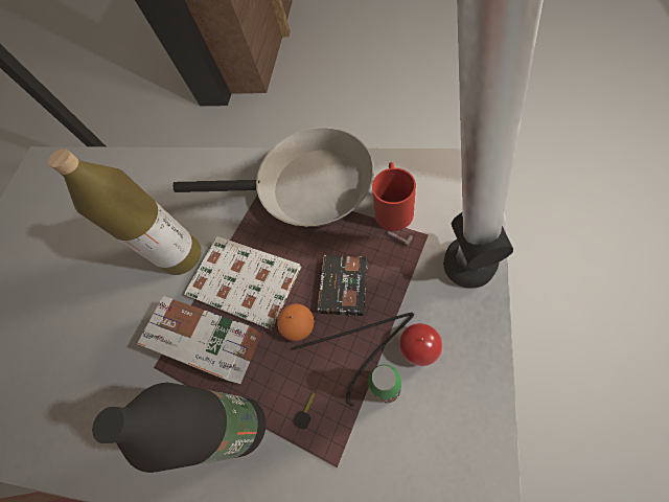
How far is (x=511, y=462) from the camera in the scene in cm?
53.8

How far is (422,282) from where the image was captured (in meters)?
0.670

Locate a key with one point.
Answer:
(303,415)

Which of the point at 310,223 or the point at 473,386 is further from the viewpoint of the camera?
the point at 310,223

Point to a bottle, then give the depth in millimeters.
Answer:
(385, 383), 478 millimeters

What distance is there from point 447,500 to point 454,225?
0.395m

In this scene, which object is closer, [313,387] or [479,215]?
[479,215]

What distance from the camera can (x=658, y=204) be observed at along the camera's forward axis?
1436mm

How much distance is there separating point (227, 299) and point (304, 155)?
35.3cm

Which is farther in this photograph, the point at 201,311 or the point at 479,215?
the point at 201,311

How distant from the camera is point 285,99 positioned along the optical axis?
198.1 cm

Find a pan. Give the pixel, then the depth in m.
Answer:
[306, 177], 0.800 m

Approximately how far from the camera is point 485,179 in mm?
384

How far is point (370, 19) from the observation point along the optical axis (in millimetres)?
2152

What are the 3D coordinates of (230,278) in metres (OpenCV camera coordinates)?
(-0.198, 0.053, 0.715)

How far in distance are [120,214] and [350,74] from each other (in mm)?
1720

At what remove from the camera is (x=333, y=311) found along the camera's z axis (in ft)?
2.131

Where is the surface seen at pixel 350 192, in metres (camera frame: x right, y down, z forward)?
(0.033, -0.118, 0.767)

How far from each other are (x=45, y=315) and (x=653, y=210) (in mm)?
1938

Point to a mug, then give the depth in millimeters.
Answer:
(393, 191), 726 millimeters

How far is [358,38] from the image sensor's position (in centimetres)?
210.0
